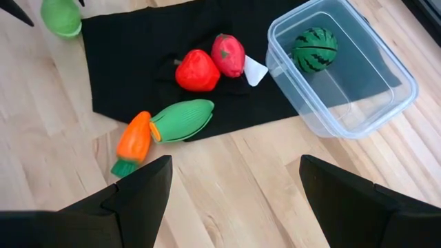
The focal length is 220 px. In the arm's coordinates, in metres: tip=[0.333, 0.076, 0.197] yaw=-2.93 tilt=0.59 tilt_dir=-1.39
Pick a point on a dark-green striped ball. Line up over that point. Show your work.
Dark-green striped ball: pixel (313, 48)
Where the gripper would land: (223, 173)
Gap right in the image: about 0.119 m
Gap up in the image: about 0.162 m
Image right, in the arm's axes = (cos(yaw), sin(yaw)) = (cos(-2.93), sin(-2.93)) = (-0.978, -0.210)
Image up, in the arm's axes = (-sin(yaw), cos(yaw)) = (0.210, -0.978)
Move = gap right * image right + gap up * image up = 0.119 * (-0.978, -0.210) + 0.162 * (0.210, -0.978) = (-0.082, -0.183) m
Target = tip + move = (0.333, 0.076) + (-0.082, -0.183) = (0.251, -0.107) m
Distance to move = sqrt((-0.082)^2 + (-0.183)^2) = 0.201 m
Lined up already (within 0.02 m)? 0.201 >= 0.02, so no
